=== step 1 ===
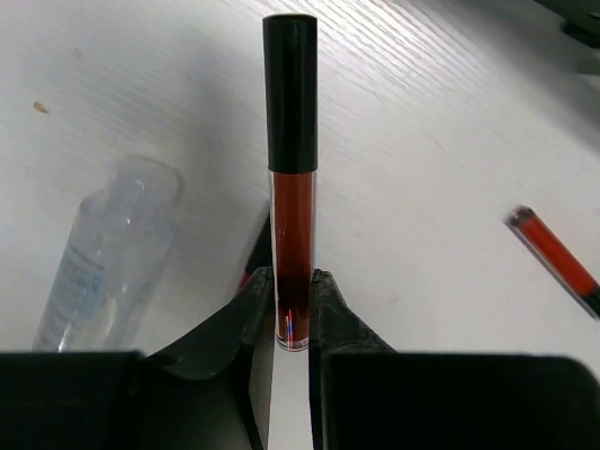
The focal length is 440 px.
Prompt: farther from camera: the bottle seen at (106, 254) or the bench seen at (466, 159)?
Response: the bench

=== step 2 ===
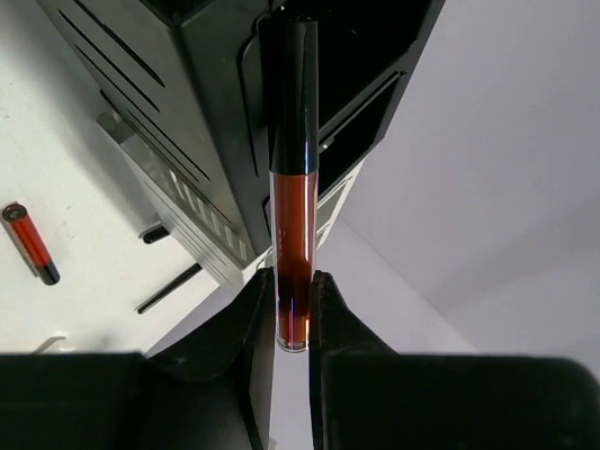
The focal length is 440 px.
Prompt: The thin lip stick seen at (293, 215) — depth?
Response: 5.0 inches

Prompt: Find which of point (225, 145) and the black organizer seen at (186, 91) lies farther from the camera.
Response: point (225, 145)

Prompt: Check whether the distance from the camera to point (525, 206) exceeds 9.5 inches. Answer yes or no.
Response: yes

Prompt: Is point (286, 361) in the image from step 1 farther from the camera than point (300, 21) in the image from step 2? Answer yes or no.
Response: yes

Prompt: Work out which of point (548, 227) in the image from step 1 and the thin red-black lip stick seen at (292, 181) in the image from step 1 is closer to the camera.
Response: the thin red-black lip stick seen at (292, 181) in the image from step 1

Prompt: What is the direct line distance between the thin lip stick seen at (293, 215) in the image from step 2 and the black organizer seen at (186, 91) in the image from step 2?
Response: 1.8 inches

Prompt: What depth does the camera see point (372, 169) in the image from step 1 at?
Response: 8.6 inches

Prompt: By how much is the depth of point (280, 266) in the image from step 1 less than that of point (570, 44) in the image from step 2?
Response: 10.4 inches

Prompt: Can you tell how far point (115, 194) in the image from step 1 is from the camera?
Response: 7.1 inches

